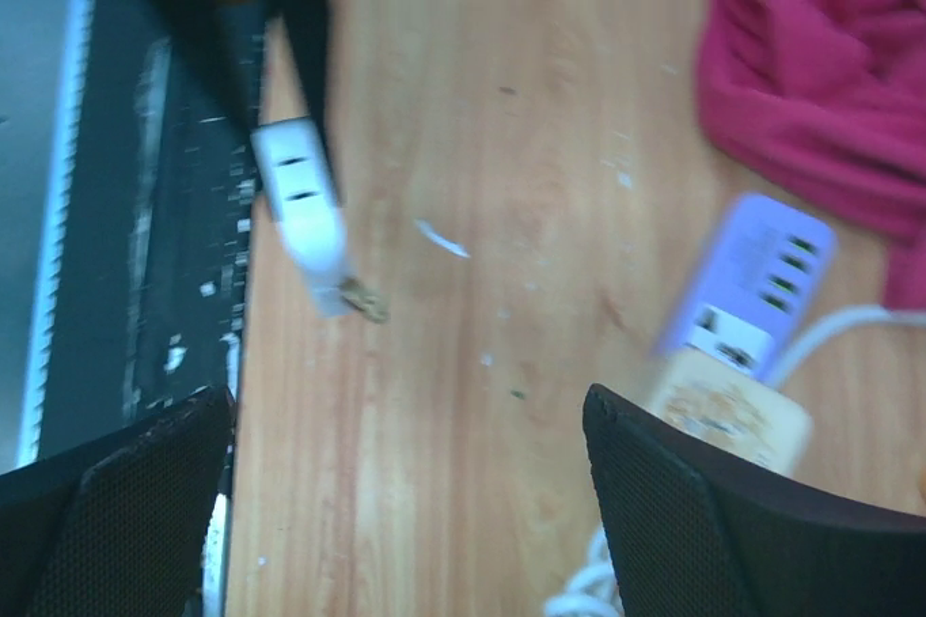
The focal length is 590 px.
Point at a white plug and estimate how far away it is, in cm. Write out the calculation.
Location: (288, 146)
Opposite edges: (277, 227), (339, 209)
Size in pixels = √((339 − 277)² + (227 − 209)²) = 65 px
Physical size ≈ 2.0 cm
Distance = focal length × physical size / size in pixels = 590 × 2.0 / 65 = 18.2 cm
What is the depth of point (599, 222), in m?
0.323
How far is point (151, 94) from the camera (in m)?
0.359
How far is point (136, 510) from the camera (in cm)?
10.2
